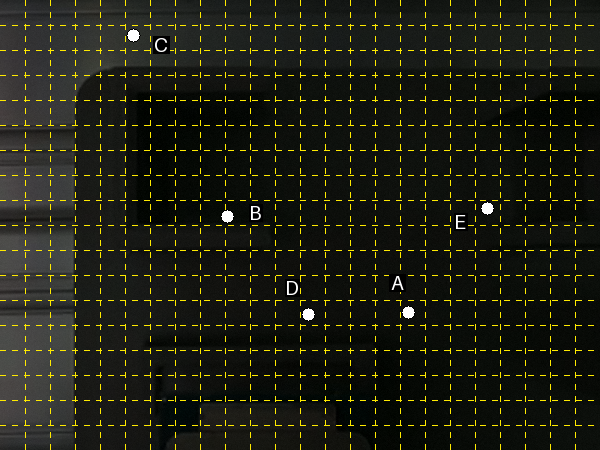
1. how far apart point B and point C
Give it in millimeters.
56mm
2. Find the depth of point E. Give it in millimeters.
198mm
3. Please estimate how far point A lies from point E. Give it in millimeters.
34mm
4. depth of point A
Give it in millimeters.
195mm
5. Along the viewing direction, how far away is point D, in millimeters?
192mm
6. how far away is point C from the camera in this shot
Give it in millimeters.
194mm
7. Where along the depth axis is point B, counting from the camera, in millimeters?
190mm
